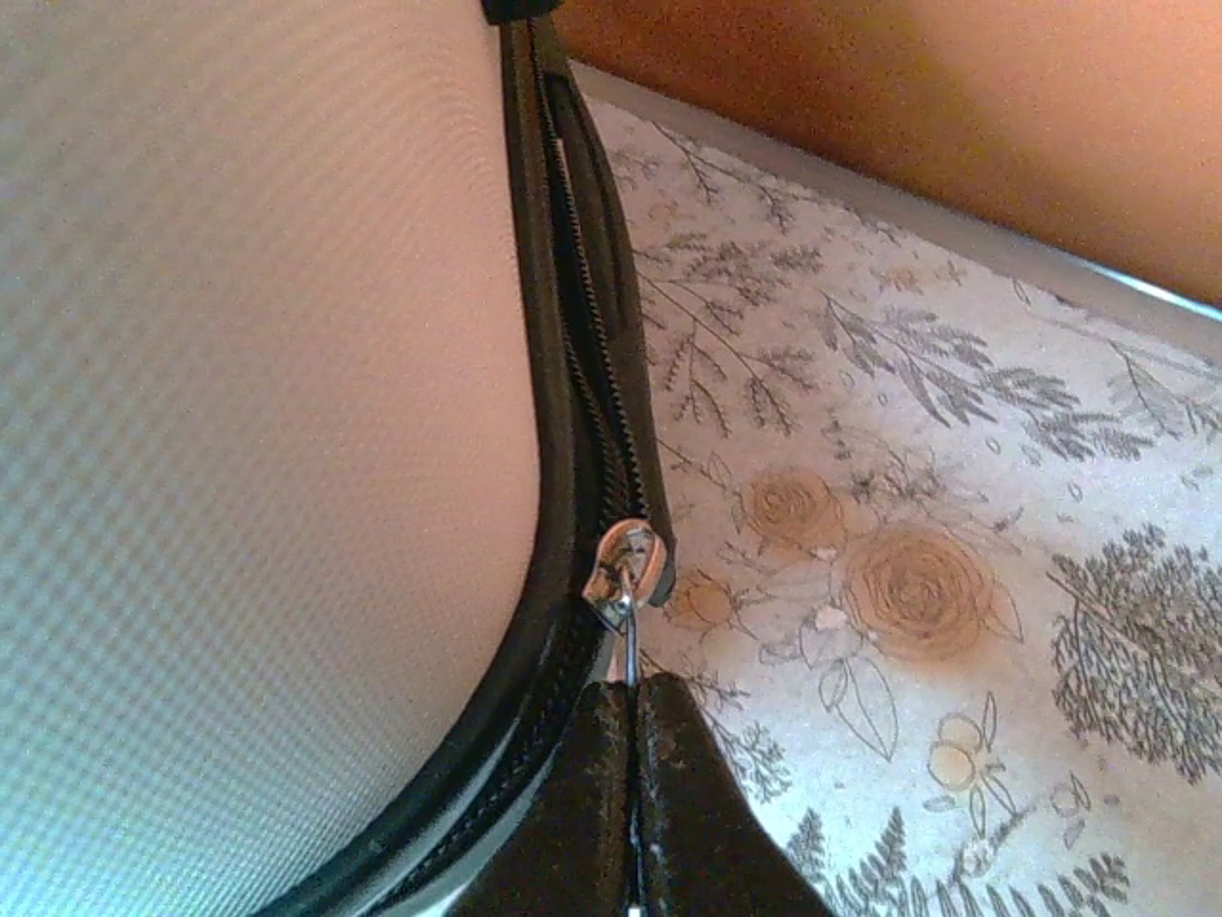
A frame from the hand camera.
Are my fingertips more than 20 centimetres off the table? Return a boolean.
false
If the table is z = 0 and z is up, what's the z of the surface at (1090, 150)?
2.4 centimetres
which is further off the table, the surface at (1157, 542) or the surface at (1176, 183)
the surface at (1176, 183)
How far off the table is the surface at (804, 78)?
1.5 centimetres
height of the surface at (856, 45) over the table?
3.4 centimetres
